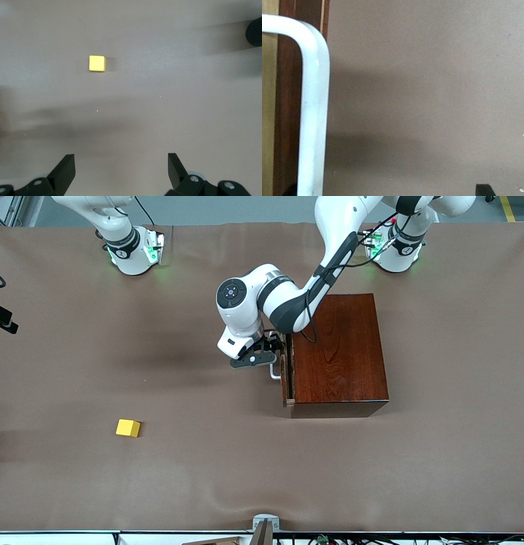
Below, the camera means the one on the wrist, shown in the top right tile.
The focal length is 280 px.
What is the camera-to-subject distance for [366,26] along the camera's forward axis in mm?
270

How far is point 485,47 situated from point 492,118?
0.066 metres

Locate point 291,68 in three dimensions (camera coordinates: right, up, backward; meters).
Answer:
(-0.063, 0.018, -0.179)

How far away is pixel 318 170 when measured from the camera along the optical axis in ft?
0.435

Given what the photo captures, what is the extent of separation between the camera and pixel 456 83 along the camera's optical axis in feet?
0.854

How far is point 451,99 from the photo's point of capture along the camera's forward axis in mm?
263

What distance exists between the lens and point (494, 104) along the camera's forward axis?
0.840 feet

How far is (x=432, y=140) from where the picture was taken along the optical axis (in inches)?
10.75

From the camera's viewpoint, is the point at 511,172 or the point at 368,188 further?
the point at 368,188

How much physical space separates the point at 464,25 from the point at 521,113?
0.096 metres

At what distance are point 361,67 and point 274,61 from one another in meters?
0.129

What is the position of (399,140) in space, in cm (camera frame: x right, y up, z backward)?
(0.7, -4.2, -28.0)

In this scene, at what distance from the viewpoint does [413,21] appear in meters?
0.260

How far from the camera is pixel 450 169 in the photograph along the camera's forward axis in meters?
0.274

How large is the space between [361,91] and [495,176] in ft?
0.503

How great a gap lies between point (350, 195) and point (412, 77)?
14.1 cm

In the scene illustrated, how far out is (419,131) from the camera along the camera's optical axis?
0.901ft

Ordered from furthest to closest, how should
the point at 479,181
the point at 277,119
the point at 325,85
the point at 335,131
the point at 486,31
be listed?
the point at 335,131 → the point at 479,181 → the point at 486,31 → the point at 277,119 → the point at 325,85

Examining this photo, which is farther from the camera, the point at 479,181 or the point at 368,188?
the point at 368,188

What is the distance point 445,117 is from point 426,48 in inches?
2.68

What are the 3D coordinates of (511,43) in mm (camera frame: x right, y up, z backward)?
(105, 49, -245)

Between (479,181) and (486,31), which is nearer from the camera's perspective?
(486,31)

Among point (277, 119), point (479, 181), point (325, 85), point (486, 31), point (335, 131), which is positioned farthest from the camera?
point (335, 131)
